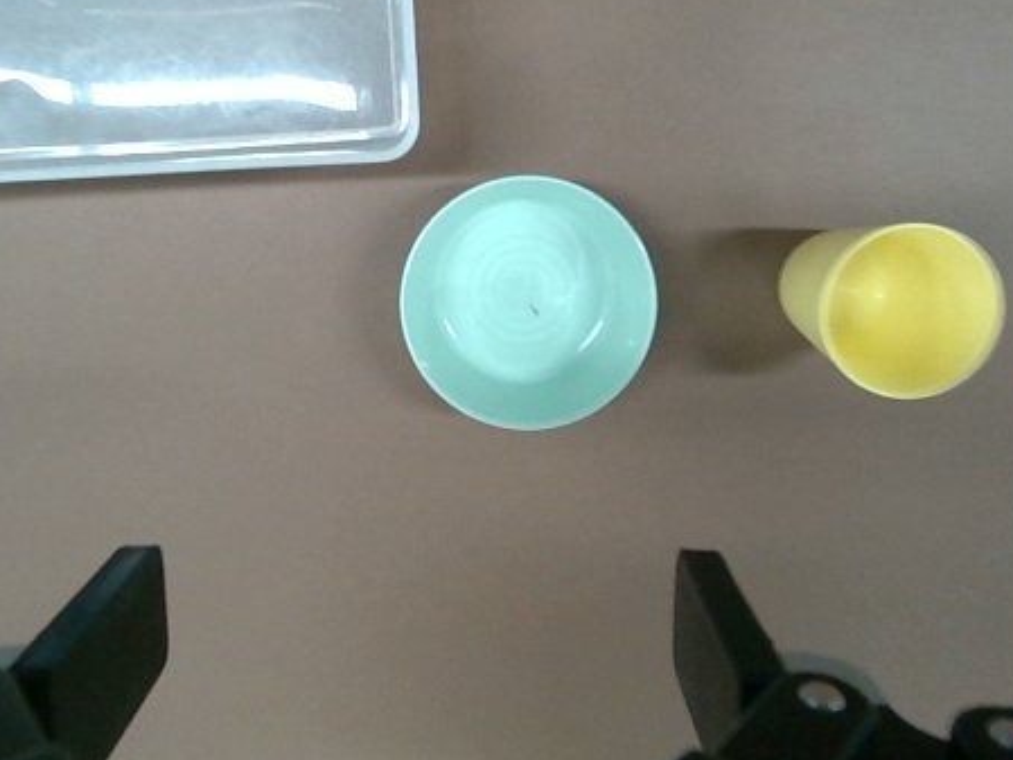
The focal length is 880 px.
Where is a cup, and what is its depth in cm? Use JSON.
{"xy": [901, 301], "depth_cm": 42.7}
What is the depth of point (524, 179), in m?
0.409
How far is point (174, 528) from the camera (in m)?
0.462
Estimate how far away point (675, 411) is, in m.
0.456
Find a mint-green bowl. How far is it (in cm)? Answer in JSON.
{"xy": [529, 285], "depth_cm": 44.7}
